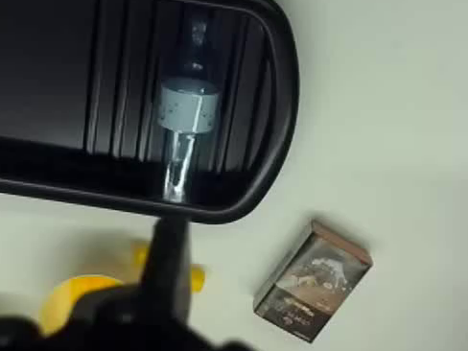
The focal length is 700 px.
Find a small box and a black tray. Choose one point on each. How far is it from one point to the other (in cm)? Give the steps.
Small box: at (314, 282), depth ≈ 47.6 cm
Black tray: at (17, 62), depth ≈ 44.9 cm
Offset across the image ≈ 24.0 cm
Depth offset = 47.6 - 44.9 = 2.7 cm
Straight-line distance = sqrt(offset across the image^2 + depth offset^2) = sqrt(24.0^2 + 2.7^2) = 24.2 cm
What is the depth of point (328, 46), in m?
0.441
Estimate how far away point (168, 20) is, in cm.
43.4
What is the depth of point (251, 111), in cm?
44.6
